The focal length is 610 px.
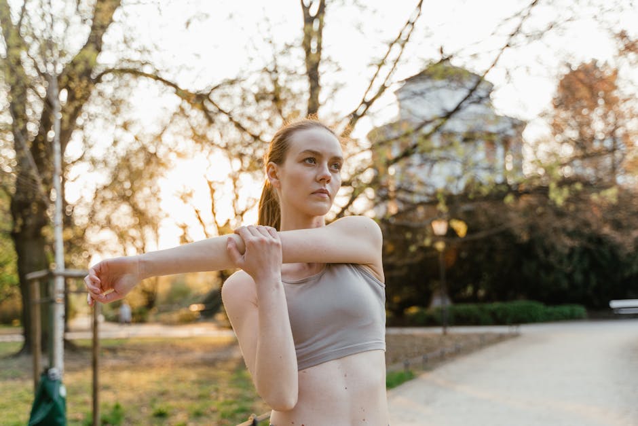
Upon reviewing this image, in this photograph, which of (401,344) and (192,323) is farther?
(192,323)

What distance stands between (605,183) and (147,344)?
16.4 m

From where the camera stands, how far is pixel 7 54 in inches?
348

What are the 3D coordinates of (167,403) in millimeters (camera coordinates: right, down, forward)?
(-2357, 2963, 9414)

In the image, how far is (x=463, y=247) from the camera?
91.0ft

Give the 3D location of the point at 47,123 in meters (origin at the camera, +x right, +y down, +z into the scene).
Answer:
(-5.59, -1.83, 12.48)

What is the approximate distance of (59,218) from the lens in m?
8.39

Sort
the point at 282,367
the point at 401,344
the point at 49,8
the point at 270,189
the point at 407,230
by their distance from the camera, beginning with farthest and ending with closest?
the point at 407,230 → the point at 401,344 → the point at 49,8 → the point at 270,189 → the point at 282,367

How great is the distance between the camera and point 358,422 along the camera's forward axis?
1.57 m

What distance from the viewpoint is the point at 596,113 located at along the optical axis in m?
15.0

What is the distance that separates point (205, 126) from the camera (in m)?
10.5

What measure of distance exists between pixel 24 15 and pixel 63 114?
7.22ft

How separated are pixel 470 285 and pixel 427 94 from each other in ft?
61.9

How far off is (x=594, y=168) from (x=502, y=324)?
1325 cm

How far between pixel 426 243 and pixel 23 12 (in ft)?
29.5

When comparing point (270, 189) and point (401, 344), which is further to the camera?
point (401, 344)

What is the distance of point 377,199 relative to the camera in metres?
11.8

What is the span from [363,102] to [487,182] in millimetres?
3026

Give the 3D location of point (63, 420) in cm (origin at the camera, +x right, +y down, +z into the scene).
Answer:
(-229, 185, 542)

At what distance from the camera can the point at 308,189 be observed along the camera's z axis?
170 cm

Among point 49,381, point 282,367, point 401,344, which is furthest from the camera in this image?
point 401,344

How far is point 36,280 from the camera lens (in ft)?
27.5

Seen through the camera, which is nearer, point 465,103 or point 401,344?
point 465,103
